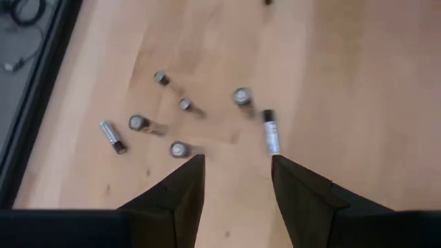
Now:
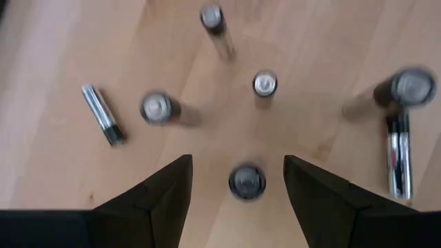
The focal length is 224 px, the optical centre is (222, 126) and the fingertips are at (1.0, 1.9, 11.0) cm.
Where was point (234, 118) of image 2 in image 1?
[186, 127]
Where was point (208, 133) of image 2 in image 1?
[172, 138]
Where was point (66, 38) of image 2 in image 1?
[89, 95]
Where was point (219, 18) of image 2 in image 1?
[162, 76]
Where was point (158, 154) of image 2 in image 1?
[145, 155]
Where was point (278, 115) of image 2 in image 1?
[209, 121]
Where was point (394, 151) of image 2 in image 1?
[266, 131]
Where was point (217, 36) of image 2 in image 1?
[166, 85]
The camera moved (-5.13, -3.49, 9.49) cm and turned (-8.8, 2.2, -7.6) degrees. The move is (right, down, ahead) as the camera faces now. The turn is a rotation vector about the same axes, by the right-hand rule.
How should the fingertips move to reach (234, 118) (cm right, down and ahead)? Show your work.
Match in image 1: (186, 127)
Lens distortion: small
With the camera's turn undone = (186, 127) rotated by (8.8, -2.2, 7.6) degrees = (179, 87)
Disparity in x = 179 - 234 = -55 px
Pixels from centre = 179 - 222 = -43 px
Depth = (focal length * move right - pixels from centre * move ahead) / disparity = (224 * (-5.13) - (-43) * 9.49) / (-55) = (-1149.12 - (-408.07)) / (-55) = -741.05 / (-55) = 13.5 cm
Right of the camera = (x - centre x) * depth / focal length = (234 - 222) * 13.5 / 224 = 0.7 cm
Down from the camera = (y - centre y) * depth / focal length = (118 - 126) * 13.5 / 224 = -0.5 cm
Offset = (right, down, depth) - fingertips = (0.7, -0.5, 13.5) - (1.0, 1.9, 11.0) = (-0.3, -2.4, 2.5) cm
Between the fingers? no
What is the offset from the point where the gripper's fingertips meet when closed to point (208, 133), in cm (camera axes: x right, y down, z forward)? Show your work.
Match in image 1: (172, 138)
Lens distortion: small
With the camera's turn undone = (172, 138) rotated by (8.8, -2.2, 7.6) degrees = (164, 96)
Disparity in x = 164 - 208 = -44 px
Pixels from centre = 164 - 222 = -58 px
Depth = (focal length * move right - pixels from centre * move ahead) / disparity = (224 * (-5.13) - (-58) * 9.49) / (-44) = (-1149.12 - (-550.42)) / (-44) = -598.7 / (-44) = 13.6 cm
Right of the camera = (x - centre x) * depth / focal length = (208 - 222) * 13.6 / 224 = -0.8 cm
Down from the camera = (y - centre y) * depth / focal length = (133 - 126) * 13.6 / 224 = 0.4 cm
Offset = (right, down, depth) - fingertips = (-0.8, 0.4, 13.6) - (1.0, 1.9, 11.0) = (-1.8, -1.5, 2.6) cm
Between the fingers? no
